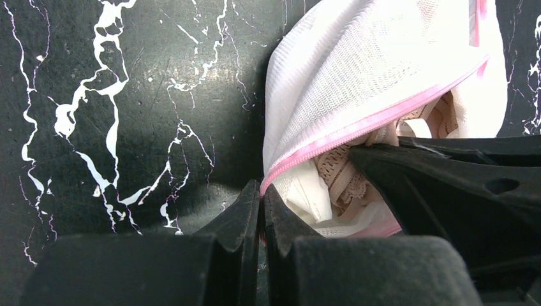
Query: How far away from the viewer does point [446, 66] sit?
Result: 122 millimetres
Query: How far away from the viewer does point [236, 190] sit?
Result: 217 millimetres
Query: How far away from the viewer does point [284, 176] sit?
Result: 153 millimetres
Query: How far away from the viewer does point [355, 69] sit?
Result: 125 millimetres
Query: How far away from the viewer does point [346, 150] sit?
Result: 166 millimetres
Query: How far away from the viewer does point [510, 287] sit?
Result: 98 millimetres
